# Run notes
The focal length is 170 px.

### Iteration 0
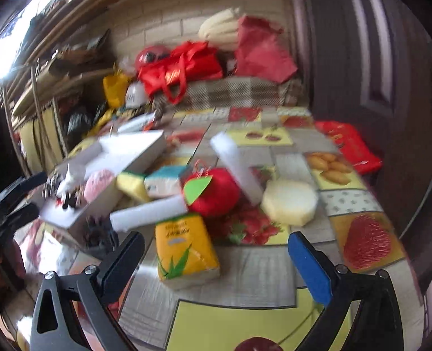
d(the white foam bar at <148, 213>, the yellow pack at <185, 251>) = 0.066 metres
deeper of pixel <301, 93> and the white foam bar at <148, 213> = pixel <301, 93>
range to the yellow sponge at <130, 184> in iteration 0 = 0.222 metres
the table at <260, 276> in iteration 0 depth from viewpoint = 0.138 metres

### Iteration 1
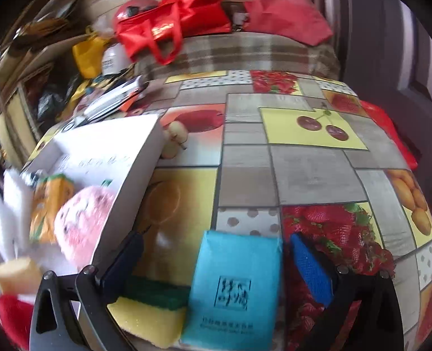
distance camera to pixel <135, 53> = 0.458 metres
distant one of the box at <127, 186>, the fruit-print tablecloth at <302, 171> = the fruit-print tablecloth
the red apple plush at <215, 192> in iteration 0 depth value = 0.187 metres
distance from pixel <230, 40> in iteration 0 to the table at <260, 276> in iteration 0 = 0.894 metres
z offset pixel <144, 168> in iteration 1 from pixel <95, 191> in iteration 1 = 0.046 metres
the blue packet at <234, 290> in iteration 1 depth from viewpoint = 0.077 metres
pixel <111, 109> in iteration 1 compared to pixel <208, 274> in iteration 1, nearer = pixel <208, 274> in iteration 1
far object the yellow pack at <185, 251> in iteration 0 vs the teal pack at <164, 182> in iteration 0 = the teal pack
